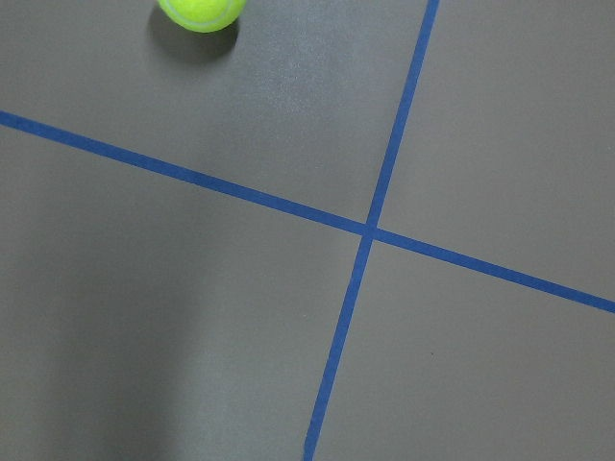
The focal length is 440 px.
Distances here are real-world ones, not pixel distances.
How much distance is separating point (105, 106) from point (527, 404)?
1.433 feet

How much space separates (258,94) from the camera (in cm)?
36.5

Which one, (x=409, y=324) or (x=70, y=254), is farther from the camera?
(x=409, y=324)

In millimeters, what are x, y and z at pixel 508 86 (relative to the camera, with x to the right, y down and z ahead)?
(184, -130, 404)

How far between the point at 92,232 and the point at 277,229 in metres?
0.142

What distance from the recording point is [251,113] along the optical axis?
36.4 cm

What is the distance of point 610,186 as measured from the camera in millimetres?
418

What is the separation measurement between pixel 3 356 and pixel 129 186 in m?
0.154

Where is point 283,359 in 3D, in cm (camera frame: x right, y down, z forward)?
(-1.9, 10.6, 35.9)

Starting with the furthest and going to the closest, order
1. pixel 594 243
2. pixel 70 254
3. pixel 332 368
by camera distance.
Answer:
pixel 594 243 > pixel 332 368 > pixel 70 254

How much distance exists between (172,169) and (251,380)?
18.0 cm

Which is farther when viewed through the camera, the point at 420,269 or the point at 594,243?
the point at 594,243

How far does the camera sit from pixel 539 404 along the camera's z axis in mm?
396

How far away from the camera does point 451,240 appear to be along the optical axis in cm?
38.8

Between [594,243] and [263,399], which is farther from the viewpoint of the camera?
[594,243]

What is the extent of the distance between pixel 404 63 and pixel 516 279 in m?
0.216

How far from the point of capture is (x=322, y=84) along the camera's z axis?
0.375 meters

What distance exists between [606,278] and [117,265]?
43.2cm

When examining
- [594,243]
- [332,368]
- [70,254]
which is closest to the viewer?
[70,254]

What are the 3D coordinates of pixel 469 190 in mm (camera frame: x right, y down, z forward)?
(143, -34, 393)

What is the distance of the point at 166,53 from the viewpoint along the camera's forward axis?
0.355 meters

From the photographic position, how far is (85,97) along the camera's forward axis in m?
0.343

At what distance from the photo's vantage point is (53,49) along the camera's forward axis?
340 mm
